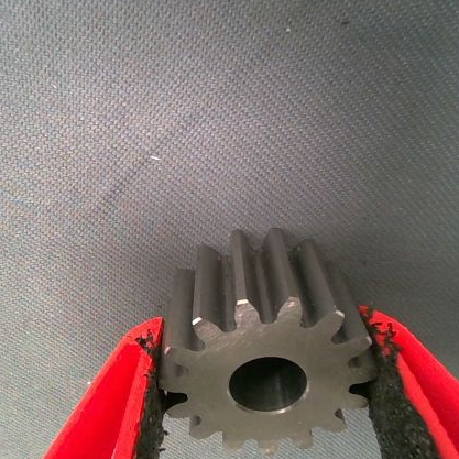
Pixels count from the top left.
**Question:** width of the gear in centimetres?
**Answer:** 3.7

